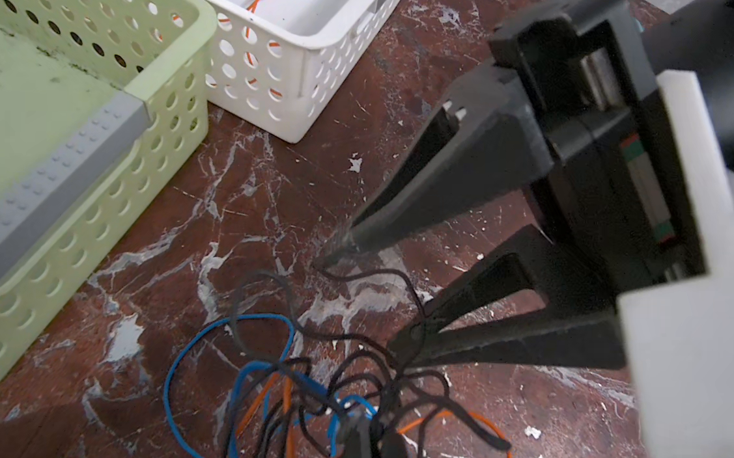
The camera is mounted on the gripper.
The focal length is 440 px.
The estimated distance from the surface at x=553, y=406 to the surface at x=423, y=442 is 8 centimetres.
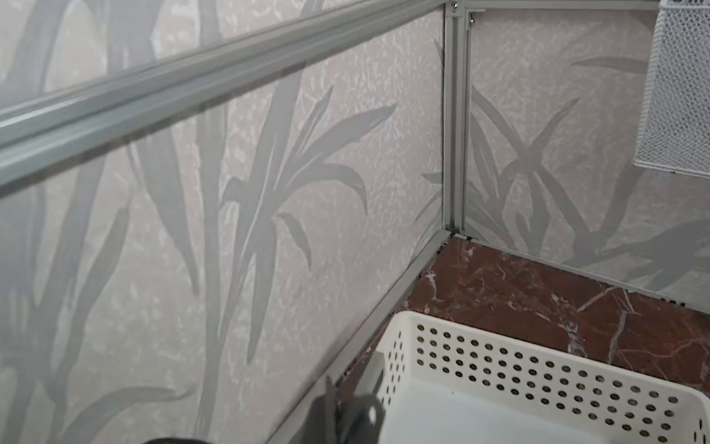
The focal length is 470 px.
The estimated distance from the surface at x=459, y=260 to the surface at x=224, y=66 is 53 centimetres.
